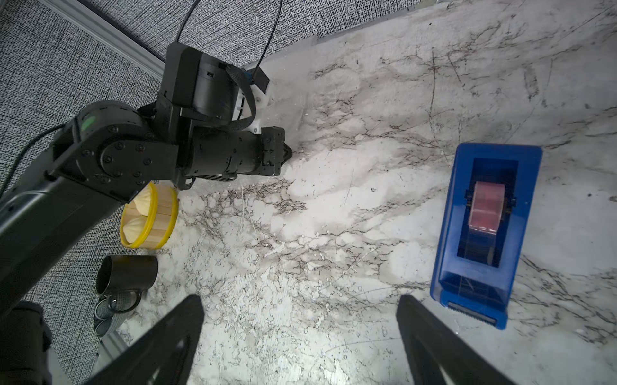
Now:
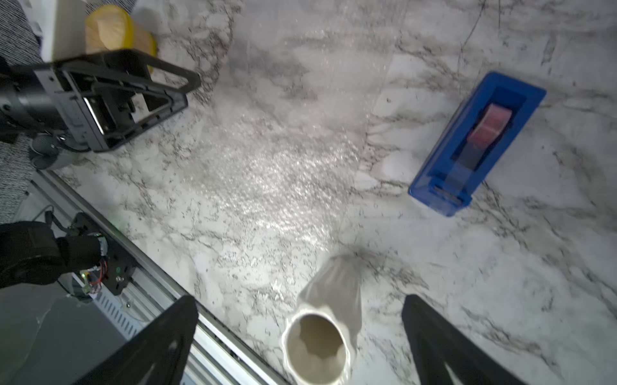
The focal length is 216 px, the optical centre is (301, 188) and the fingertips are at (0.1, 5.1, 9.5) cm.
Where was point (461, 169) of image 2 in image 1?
[477, 267]
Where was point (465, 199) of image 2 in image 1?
[501, 306]
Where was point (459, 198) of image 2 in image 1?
[491, 305]
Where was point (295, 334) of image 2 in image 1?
out of view
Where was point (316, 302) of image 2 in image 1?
out of view
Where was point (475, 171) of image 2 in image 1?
[497, 265]
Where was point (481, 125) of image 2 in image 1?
[474, 210]
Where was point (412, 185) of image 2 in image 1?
[432, 288]
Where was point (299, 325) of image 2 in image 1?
out of view
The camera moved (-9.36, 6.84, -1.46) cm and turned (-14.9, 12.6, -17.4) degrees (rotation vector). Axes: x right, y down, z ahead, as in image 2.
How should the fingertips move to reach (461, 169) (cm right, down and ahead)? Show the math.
Same point in image 1: (477, 267)
Lens distortion: small
Without the rotation = (477, 267) rotated by (14.9, -12.6, 17.4) degrees = (383, 235)
Disparity in x = 383 − 461 = -78 px
Pixels from centre = 383 − 301 = 82 px
Depth = (focal length × move right − pixels from centre × move ahead) ÷ disparity = (216 × (-9.36) − 82 × (-1.46)) ÷ (-78) = (-2021.76 − (-119.72)) ÷ (-78) = -1902.04 ÷ (-78) = 24.4 cm
Right of the camera ≈ 18.2 cm
Down from the camera ≈ -1.9 cm
From the fingertips = (right, down, depth) − fingertips = (18.2, -1.9, 24.4) − (0.1, 5.1, 9.5) = (18.1, -7.0, 14.9) cm
Would closing now pinch that exact spot? no
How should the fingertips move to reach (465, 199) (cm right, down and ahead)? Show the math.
Same point in image 1: (501, 306)
Lens distortion: small
Without the rotation = (501, 306) rotated by (14.9, -12.6, 17.4) degrees = (387, 266)
Disparity in x = 387 − 465 = -78 px
Pixels from centre = 387 − 301 = 86 px
Depth = (focal length × move right − pixels from centre × move ahead) ÷ disparity = (216 × (-9.36) − 86 × (-1.46)) ÷ (-78) = (-2021.76 − (-125.56)) ÷ (-78) = -1896.2 ÷ (-78) = 24.3 cm
Right of the camera = (x − centre x) × depth ÷ focal length = (465 − 301) × 24.3 ÷ 216 = 18.5 cm
Down from the camera = (y − centre y) × depth ÷ focal length = (199 − 188) × 24.3 ÷ 216 = 1.2 cm
From the fingertips = (right, down, depth) − fingertips = (18.5, 1.2, 24.3) − (0.1, 5.1, 9.5) = (18.4, -3.9, 14.8) cm
Would closing now pinch that exact spot? no
